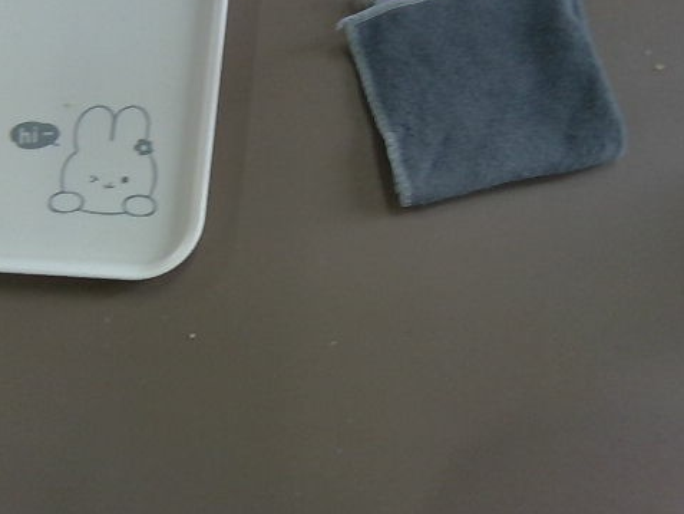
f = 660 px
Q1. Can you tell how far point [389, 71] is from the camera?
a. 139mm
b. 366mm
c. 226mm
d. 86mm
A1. b

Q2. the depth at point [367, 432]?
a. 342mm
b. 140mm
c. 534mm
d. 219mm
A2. a

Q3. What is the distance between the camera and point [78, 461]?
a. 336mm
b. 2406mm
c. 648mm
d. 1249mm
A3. a

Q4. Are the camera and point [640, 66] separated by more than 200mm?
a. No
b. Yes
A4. b

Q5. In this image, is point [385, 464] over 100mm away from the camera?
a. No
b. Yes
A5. b

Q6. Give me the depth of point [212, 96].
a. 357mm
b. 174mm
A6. a

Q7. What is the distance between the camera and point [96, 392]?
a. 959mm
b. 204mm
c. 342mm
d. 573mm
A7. c

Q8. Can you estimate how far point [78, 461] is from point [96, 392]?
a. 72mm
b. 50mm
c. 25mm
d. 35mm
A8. d

